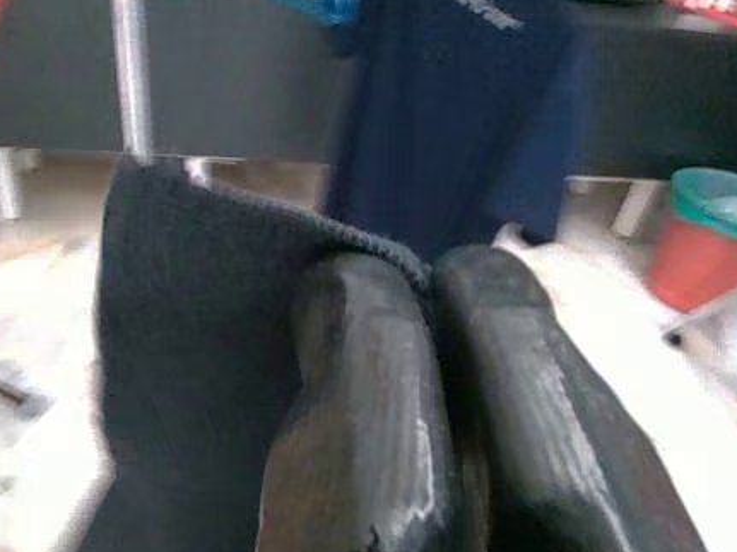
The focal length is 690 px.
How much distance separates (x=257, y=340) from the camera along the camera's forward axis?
0.101m

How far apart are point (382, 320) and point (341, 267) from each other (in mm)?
17

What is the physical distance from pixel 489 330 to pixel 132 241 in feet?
0.188

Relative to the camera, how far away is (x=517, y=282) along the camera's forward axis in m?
0.086

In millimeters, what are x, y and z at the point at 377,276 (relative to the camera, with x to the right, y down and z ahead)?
(1, 0, 84)

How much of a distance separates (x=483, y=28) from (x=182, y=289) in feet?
2.776

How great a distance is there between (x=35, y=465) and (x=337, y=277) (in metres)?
0.992

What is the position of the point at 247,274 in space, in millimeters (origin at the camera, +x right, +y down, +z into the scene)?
(-18, 0, 98)

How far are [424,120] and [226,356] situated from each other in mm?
871

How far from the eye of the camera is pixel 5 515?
0.854m

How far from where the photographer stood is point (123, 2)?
0.768m

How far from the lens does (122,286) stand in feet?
0.340

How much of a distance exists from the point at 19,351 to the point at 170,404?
111.6 cm

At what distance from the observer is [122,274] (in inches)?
4.07

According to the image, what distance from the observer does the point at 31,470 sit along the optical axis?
0.911m

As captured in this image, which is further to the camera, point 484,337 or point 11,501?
point 11,501

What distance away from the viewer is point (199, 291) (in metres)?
0.101

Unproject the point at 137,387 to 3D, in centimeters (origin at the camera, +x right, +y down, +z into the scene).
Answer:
(-3.8, 1.8, 11.0)

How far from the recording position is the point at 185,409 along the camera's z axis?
0.109 meters
